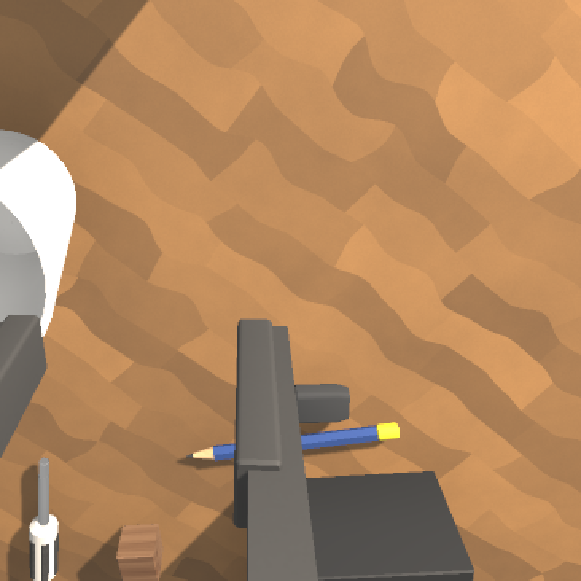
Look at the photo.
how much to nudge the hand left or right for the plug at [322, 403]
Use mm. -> I'd say 63 millimetres to the right.
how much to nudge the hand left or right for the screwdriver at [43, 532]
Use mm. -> I'd say 94 millimetres to the left.
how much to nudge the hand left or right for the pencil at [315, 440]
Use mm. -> I'd say 61 millimetres to the right.
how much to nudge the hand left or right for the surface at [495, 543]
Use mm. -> I'd say 179 millimetres to the right.
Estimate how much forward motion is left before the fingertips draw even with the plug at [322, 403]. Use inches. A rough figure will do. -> 6 inches in the pointing direction.
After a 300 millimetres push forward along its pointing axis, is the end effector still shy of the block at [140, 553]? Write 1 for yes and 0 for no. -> 0
